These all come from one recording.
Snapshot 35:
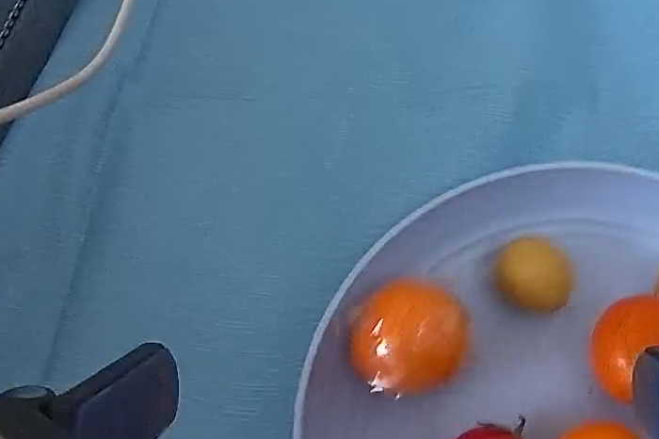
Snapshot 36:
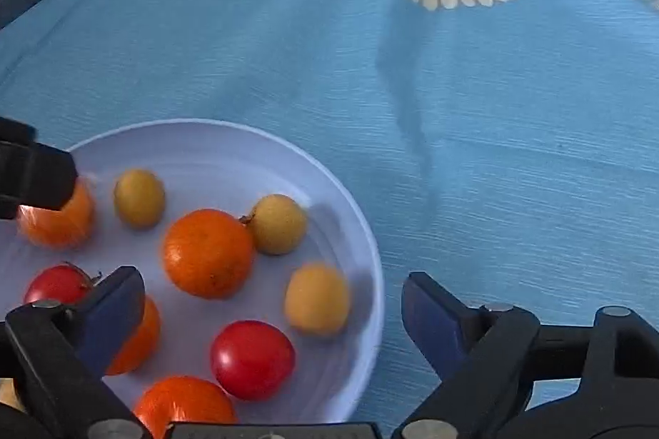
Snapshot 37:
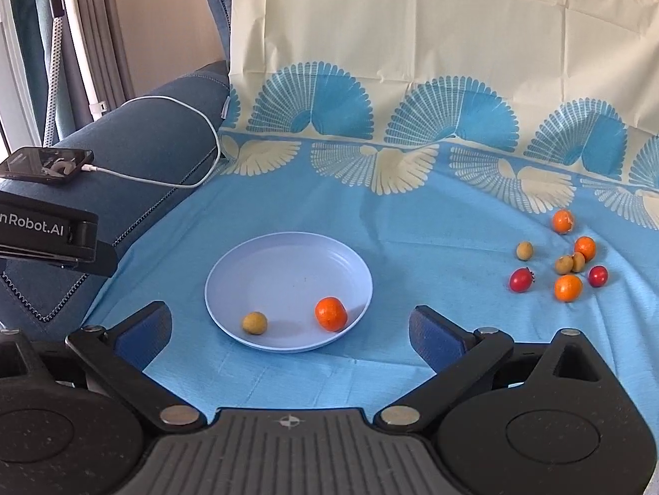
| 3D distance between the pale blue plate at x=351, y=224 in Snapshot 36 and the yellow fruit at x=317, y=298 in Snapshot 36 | 4 centimeters |
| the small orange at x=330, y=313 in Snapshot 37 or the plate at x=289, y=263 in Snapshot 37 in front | the small orange |
